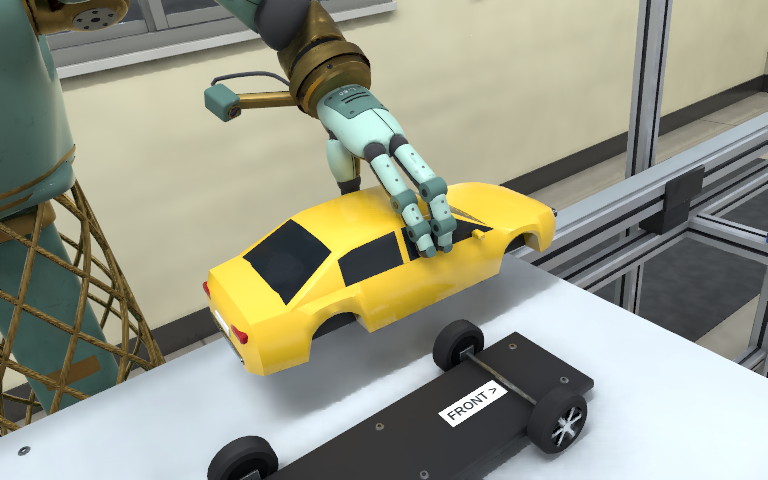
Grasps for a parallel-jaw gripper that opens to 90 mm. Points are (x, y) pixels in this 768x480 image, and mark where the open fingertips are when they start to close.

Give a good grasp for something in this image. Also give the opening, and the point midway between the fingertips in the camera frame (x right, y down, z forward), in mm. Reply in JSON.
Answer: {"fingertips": [[533, 401], [582, 438]], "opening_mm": 36, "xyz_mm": [98, 101, 313]}

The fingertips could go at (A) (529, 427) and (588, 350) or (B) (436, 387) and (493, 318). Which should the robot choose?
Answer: B

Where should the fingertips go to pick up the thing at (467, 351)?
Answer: [[445, 375], [486, 327]]

